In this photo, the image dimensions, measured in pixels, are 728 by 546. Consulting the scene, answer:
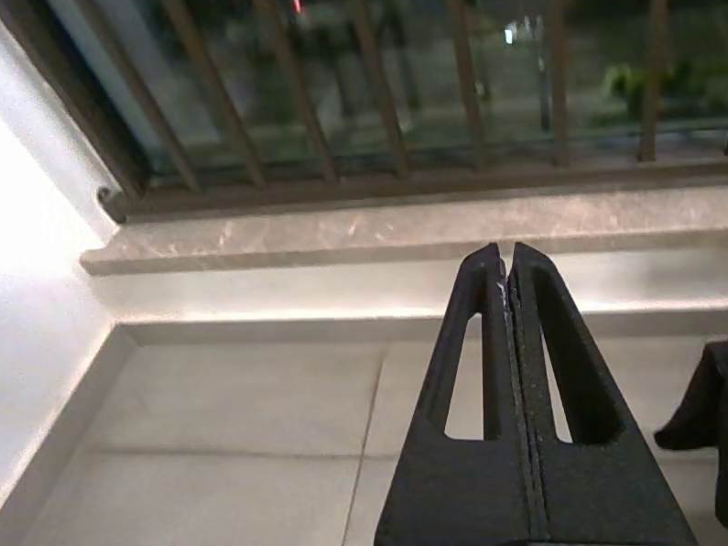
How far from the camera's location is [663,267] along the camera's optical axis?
90.5 centimetres

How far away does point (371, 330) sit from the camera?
45.19 inches

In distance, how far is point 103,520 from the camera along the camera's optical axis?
1099 mm

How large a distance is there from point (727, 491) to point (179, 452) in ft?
3.00

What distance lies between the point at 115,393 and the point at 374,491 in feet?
1.98

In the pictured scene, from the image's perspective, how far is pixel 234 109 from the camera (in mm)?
969

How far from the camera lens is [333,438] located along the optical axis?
1.06 m

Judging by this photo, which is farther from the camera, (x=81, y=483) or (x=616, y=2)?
(x=81, y=483)

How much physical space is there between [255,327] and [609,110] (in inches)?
29.79

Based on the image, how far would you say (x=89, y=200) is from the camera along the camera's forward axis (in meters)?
1.15

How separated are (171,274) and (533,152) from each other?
684 mm

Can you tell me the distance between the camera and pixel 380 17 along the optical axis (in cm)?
82.1

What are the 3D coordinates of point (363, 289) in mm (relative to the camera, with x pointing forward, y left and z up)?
(1088, -6, -27)

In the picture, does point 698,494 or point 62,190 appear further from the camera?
point 62,190

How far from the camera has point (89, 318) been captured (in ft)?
4.00

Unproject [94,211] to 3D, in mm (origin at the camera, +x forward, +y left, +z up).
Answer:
(1159, 468, 110)

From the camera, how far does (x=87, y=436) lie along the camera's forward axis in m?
1.24

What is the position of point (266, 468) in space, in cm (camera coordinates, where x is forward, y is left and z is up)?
(106.9, 16.0, -33.6)

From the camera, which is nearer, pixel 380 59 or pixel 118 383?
pixel 380 59

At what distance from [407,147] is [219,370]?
1.948 feet

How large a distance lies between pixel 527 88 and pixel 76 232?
2.698 ft
